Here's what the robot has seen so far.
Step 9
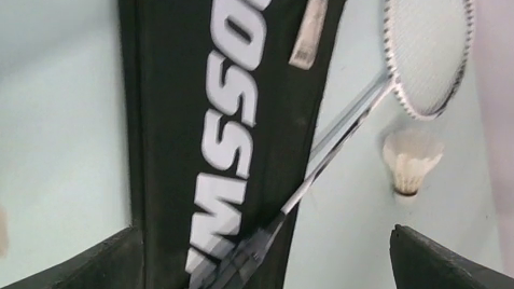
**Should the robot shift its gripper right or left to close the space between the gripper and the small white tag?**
right

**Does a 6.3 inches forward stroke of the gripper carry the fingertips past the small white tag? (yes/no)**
no

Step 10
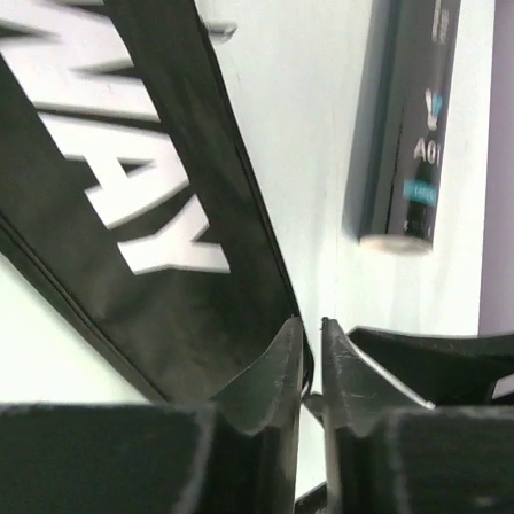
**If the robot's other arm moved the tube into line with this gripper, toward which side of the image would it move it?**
left

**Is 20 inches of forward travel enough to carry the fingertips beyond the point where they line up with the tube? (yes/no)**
yes

